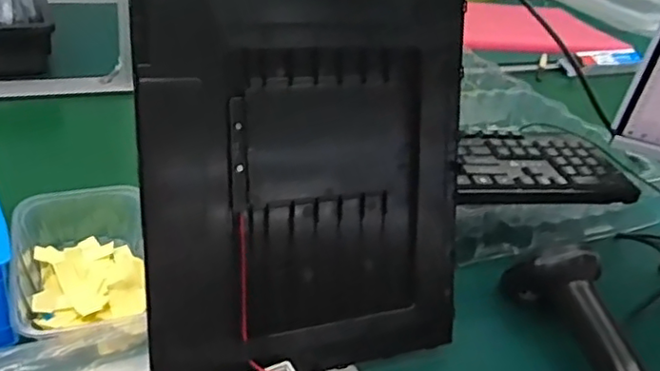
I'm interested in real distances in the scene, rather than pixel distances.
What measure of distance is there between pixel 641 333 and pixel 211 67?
0.48 metres

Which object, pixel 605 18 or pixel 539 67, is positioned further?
pixel 605 18

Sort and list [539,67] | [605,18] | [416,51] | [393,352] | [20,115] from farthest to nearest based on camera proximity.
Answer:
[605,18] > [539,67] > [20,115] > [393,352] > [416,51]

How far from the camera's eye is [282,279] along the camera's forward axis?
1.425 feet

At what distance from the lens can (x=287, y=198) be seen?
0.42 meters

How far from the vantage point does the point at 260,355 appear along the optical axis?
432 mm

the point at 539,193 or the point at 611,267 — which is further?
the point at 611,267

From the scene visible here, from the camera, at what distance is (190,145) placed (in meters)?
0.38

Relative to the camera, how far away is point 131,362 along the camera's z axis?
450 millimetres

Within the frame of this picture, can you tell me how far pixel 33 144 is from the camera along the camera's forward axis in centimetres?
90.6

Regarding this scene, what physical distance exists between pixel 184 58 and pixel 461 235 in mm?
372

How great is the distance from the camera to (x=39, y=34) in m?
0.89

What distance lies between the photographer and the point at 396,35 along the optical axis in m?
0.44

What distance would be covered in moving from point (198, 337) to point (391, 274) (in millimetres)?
154

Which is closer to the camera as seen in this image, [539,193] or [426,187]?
[426,187]

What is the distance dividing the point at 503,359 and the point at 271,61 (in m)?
0.33

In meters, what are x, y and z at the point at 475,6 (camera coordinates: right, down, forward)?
(0.326, -0.405, 1.390)

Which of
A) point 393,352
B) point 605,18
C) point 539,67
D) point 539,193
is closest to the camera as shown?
point 393,352

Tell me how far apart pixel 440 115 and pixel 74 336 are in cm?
31.9

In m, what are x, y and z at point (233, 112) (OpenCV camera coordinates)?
(-0.063, -0.047, 0.393)

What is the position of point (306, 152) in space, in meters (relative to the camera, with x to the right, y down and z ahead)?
(-0.017, -0.023, 0.425)

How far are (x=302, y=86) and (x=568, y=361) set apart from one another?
326 mm

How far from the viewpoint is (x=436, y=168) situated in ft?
1.57
